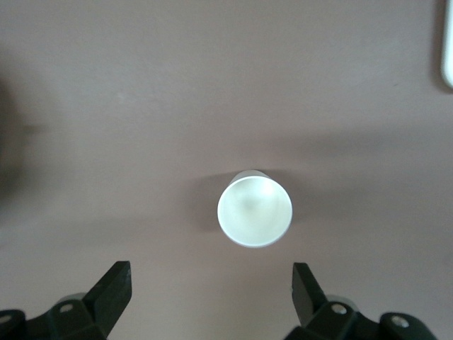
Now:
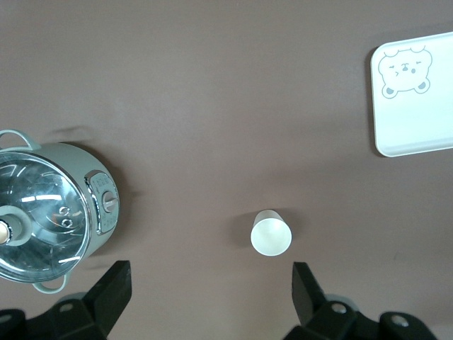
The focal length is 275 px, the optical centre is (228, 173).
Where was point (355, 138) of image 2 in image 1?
[408, 57]
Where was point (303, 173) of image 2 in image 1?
[315, 112]
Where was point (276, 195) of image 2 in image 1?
[268, 146]
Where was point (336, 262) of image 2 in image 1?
[354, 263]
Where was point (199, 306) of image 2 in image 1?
[135, 319]
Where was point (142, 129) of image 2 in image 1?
[41, 11]
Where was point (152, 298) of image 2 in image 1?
hidden
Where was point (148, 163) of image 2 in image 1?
[53, 75]
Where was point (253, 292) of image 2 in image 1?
[219, 303]
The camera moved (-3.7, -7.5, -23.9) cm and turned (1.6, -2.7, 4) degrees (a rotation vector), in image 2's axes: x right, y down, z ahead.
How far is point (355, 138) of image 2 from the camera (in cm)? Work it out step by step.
Same point in image 1: (408, 57)
Lens distortion: small
With the camera's turn undone = (408, 57) rotated by (-1.6, 2.7, -4) degrees = (416, 50)
Parallax in y = 50 - 138 = -88 px
Pixels from centre = 50 - 173 = -123 px
Depth = (focal length * move down - pixels from centre * move ahead) / parallax = (275 * (-7.5) - (-123) * (-23.9)) / (-88) = (-2062.5 - 2939.7) / (-88) = -5002.2 / (-88) = 56.8 cm
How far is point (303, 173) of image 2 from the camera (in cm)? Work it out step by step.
Same point in image 1: (315, 112)
Lens distortion: small
With the camera's turn undone = (315, 112) rotated by (-1.6, 2.7, -4) degrees = (325, 113)
Parallax in y = 113 - 173 = -60 px
Pixels from centre = 113 - 173 = -60 px
Depth = (focal length * move down - pixels from centre * move ahead) / parallax = (275 * (-7.5) - (-60) * (-23.9)) / (-60) = (-2062.5 - 1434) / (-60) = -3496.5 / (-60) = 58.3 cm
